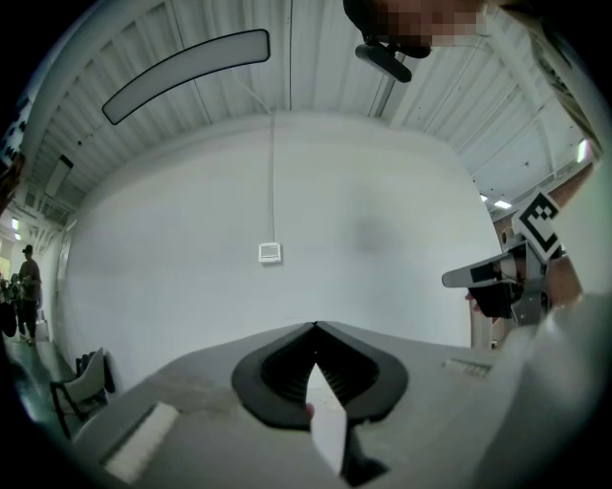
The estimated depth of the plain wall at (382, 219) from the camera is 653 millimetres.
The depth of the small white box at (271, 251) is 545 millimetres.
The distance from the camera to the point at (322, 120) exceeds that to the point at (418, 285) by 302 millimetres.
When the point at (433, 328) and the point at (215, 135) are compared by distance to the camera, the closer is the point at (433, 328).
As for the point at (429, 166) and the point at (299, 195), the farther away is the point at (429, 166).
